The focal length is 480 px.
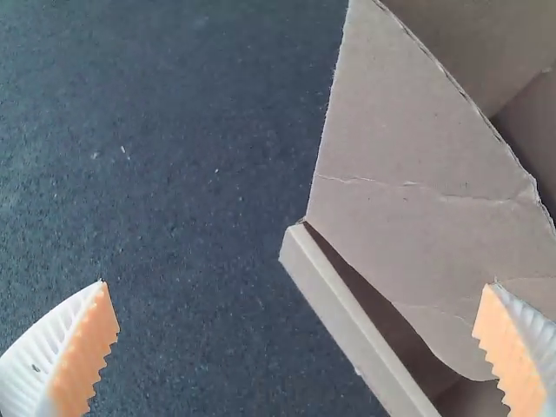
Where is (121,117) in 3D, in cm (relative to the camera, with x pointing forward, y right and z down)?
(28.0, -11.3, -6.3)

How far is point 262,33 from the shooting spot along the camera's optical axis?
0.305 metres

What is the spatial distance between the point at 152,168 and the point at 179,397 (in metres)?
0.135

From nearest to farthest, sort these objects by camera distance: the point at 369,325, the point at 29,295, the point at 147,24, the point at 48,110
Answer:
the point at 369,325
the point at 29,295
the point at 48,110
the point at 147,24

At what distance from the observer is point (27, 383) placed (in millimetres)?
80

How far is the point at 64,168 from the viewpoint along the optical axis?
268 millimetres

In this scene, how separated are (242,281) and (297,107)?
0.369ft

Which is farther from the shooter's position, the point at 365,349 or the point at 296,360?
the point at 296,360

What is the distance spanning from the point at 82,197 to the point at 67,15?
0.156 metres

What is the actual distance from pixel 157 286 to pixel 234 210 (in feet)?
0.203

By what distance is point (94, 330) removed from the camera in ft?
0.362

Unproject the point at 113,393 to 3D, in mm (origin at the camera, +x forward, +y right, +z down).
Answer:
(238, -106, 100)

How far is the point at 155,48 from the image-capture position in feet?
0.968

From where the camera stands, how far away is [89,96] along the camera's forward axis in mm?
281

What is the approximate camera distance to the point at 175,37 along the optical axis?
0.980 feet

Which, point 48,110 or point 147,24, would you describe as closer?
point 48,110

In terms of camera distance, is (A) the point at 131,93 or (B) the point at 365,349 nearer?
(B) the point at 365,349

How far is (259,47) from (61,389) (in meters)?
0.265

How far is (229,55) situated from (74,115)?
11.2 cm

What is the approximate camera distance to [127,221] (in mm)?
264

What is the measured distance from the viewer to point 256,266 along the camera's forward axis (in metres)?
0.265

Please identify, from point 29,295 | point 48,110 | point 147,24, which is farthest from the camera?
point 147,24

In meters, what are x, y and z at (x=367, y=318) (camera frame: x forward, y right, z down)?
(0.178, 0.026, 0.038)
